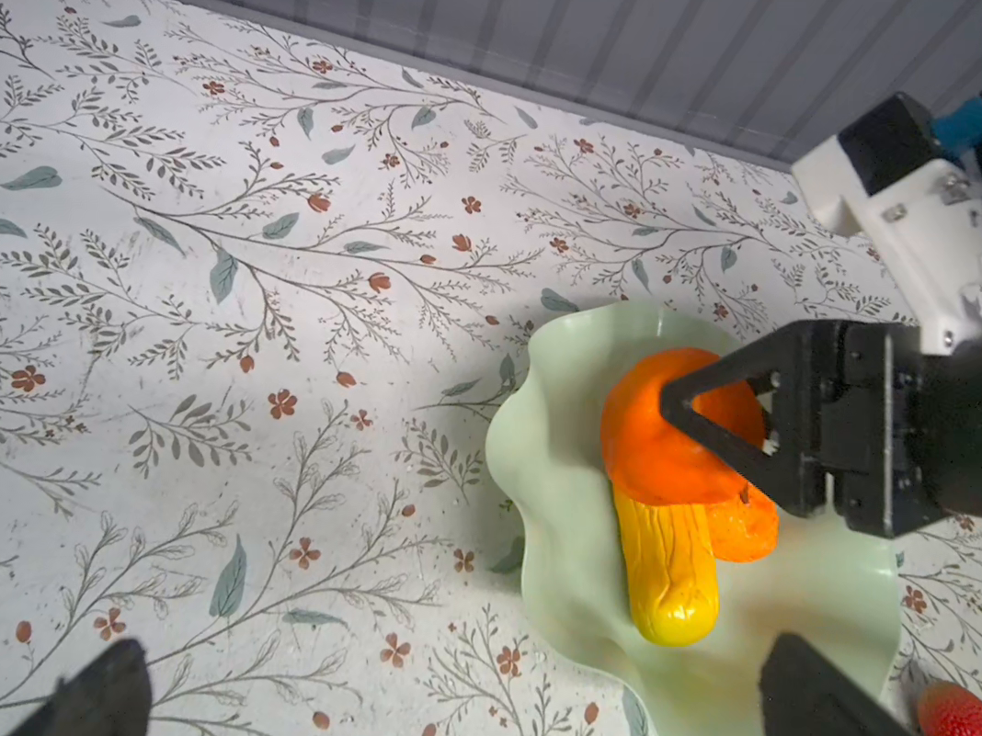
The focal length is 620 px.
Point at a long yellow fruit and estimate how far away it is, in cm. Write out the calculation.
Pixel: (665, 534)
Edge pixels: (626, 569), (712, 556)
Apparent size = √((712 - 626)² + (569 - 556)²) = 87 px
True size ≈ 4.4 cm
Depth = focal length × true size / apparent size = 620 × 4.4 / 87 = 31.4 cm
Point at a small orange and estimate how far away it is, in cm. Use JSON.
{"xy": [665, 469], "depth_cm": 29.4}
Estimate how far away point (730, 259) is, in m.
0.528
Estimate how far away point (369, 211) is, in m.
0.446
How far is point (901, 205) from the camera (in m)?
0.228
